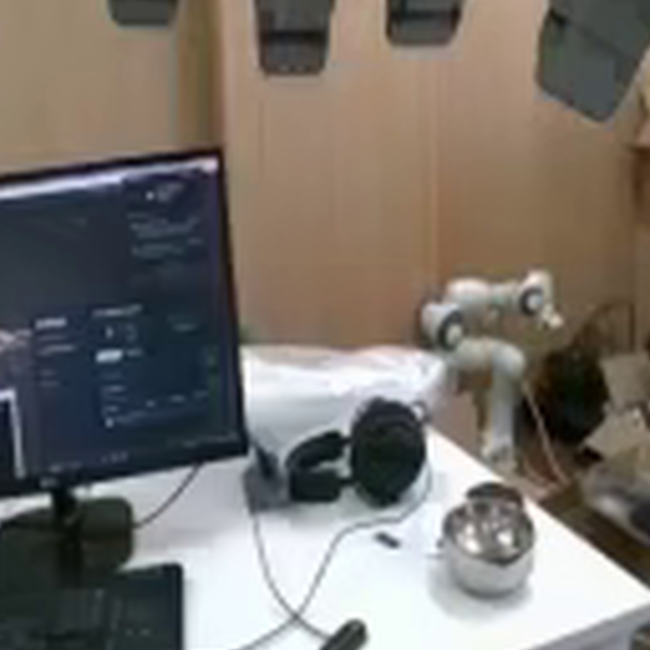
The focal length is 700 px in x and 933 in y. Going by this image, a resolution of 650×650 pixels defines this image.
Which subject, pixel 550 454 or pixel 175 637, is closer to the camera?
pixel 175 637

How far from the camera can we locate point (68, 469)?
91.1 cm

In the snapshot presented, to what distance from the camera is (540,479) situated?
113.83 inches

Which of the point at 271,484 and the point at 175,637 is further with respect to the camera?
the point at 271,484

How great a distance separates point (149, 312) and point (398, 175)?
195.8 centimetres

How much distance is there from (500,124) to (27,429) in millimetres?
2562

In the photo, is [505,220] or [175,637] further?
[505,220]

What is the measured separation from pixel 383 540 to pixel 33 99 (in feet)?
6.386

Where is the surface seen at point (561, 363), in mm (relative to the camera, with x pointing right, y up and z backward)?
(1056, -128, -3261)

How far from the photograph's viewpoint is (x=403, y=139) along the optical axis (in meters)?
2.765

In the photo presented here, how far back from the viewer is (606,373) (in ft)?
8.846

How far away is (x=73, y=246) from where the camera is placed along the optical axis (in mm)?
902

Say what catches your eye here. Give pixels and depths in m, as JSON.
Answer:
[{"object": "monitor", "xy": [38, 332], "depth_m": 0.895}, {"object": "metal bowl", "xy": [484, 540], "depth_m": 0.852}]

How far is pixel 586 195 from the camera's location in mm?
3314

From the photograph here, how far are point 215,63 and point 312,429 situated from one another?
5.363 feet

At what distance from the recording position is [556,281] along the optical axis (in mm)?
3294

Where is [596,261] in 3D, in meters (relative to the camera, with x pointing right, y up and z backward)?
(1.261, 0.226, -3.385)

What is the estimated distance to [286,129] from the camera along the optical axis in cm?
254.8
